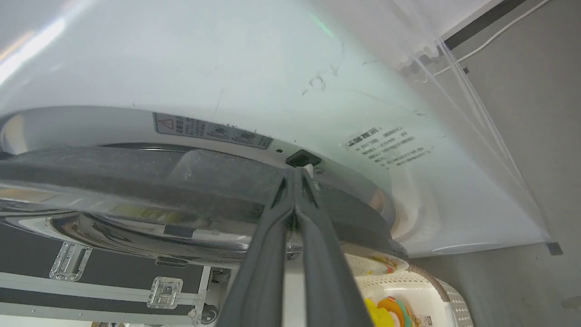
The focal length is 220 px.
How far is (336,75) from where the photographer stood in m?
0.087

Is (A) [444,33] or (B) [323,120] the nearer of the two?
(B) [323,120]

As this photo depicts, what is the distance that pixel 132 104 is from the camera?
0.103 m

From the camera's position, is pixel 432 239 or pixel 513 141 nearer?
pixel 432 239

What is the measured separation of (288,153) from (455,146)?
10.0cm

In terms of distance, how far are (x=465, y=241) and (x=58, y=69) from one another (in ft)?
1.467

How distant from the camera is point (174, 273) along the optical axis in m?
1.128

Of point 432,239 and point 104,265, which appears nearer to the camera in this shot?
point 432,239

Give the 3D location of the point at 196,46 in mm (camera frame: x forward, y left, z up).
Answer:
(80, 34, 41)

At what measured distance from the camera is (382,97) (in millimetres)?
95

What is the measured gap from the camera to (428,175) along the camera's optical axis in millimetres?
151

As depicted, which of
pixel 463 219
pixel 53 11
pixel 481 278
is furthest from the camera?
pixel 481 278

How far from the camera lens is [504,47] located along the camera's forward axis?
51.4 centimetres

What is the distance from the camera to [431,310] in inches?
17.71

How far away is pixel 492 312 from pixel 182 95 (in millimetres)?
590

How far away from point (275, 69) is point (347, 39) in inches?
1.10

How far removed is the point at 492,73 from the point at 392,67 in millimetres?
651

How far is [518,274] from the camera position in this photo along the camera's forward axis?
1.221ft

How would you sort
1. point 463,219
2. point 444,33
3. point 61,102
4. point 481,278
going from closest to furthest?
point 61,102 → point 463,219 → point 481,278 → point 444,33

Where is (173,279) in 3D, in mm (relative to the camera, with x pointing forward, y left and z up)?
(1118, 592, -608)

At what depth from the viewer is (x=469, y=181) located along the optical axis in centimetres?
15.7

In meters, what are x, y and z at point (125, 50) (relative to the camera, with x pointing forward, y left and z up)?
(0.082, 0.062, 0.042)

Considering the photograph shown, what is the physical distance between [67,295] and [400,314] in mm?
1218
